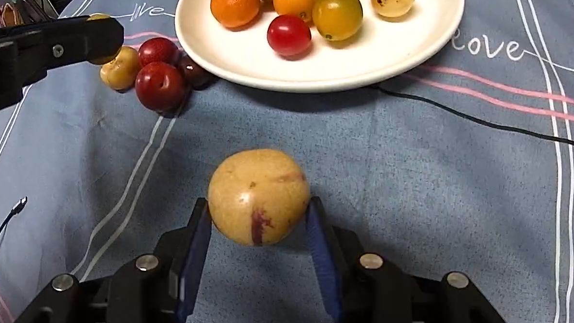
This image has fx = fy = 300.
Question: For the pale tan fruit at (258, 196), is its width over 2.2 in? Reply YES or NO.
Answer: NO

